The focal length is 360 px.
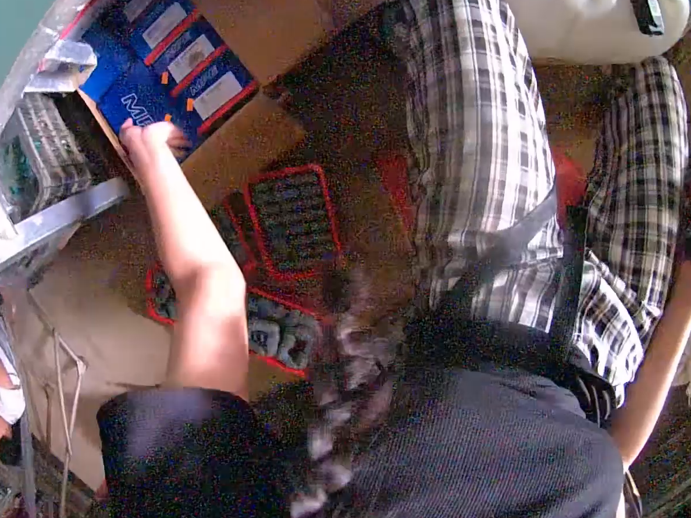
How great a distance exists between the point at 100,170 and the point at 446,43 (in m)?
0.730

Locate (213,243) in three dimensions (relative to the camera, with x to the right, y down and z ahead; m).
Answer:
(-0.134, -0.015, 0.347)

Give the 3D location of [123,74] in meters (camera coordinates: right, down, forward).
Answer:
(-0.415, -0.347, 0.515)

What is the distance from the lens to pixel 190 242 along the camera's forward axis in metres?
0.327

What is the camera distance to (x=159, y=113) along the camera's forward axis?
1.774 ft

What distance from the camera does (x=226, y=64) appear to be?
505 millimetres

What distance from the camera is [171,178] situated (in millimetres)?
374

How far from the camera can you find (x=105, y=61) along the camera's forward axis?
502 mm

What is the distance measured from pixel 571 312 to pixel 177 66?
2.187 feet

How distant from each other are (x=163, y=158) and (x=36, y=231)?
239 millimetres

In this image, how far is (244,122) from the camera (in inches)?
20.82

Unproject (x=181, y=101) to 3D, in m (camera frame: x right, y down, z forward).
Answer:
(-0.285, -0.276, 0.536)

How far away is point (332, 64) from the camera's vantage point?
0.481m

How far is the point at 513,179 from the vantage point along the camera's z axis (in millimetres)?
307

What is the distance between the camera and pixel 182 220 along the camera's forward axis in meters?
0.341
